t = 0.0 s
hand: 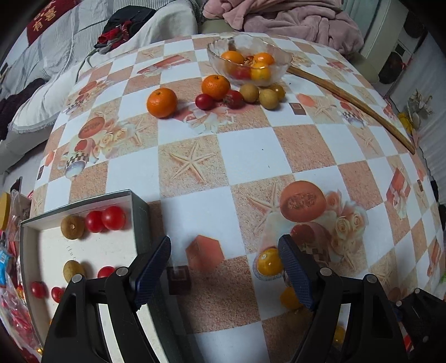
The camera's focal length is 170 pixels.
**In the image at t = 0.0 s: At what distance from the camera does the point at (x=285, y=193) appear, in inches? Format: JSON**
{"answer_in": 6.2}

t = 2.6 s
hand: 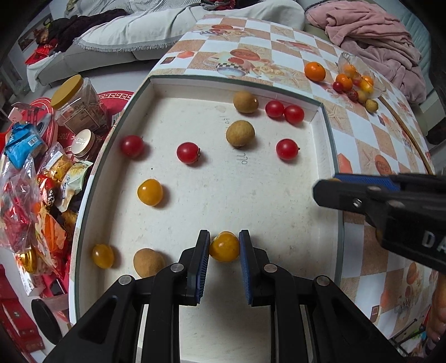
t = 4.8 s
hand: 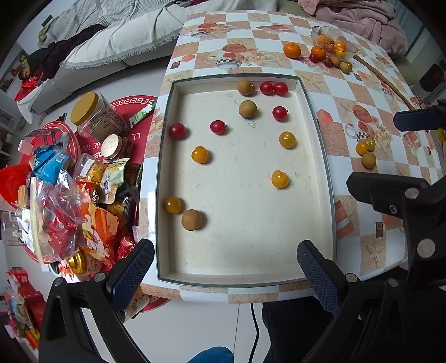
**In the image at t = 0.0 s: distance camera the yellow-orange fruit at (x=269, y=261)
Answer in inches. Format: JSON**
{"answer_in": 4.9}

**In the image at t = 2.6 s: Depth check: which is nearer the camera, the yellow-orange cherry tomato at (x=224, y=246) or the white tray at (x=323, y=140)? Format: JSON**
{"answer": "yellow-orange cherry tomato"}

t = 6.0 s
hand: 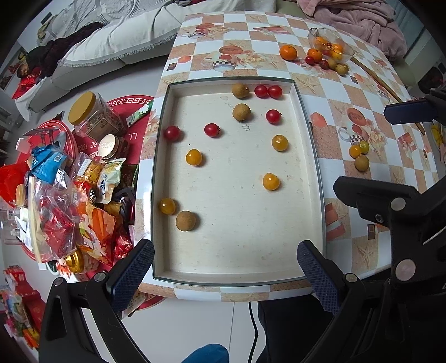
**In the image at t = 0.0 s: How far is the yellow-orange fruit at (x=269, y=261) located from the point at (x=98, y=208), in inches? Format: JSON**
{"answer_in": 6.1}

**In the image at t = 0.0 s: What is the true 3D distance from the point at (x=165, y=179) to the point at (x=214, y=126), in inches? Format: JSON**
{"answer_in": 3.2}

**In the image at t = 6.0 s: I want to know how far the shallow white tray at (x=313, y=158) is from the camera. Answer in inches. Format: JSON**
{"answer_in": 8.0}

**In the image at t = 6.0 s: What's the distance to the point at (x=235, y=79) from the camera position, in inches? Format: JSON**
{"answer_in": 9.1}

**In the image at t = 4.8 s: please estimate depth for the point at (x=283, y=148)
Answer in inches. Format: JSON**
{"answer_in": 8.8}

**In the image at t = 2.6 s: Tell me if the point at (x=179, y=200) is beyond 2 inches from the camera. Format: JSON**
{"answer": true}

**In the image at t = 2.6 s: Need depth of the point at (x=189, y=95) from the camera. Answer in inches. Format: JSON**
{"answer_in": 7.1}

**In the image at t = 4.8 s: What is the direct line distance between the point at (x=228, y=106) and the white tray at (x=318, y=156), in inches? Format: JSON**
{"answer_in": 6.0}

